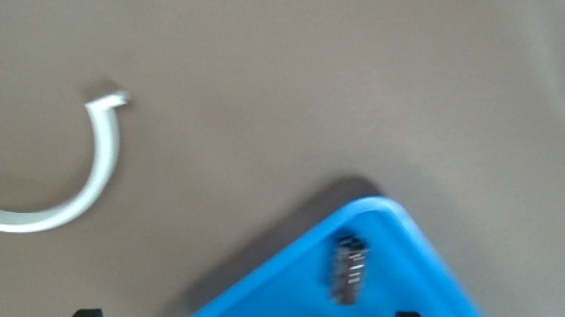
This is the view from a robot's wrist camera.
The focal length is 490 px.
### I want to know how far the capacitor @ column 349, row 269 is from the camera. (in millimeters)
452 millimeters

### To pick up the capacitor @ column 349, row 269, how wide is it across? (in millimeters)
31 millimeters

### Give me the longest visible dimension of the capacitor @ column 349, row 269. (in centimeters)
6.6 centimeters

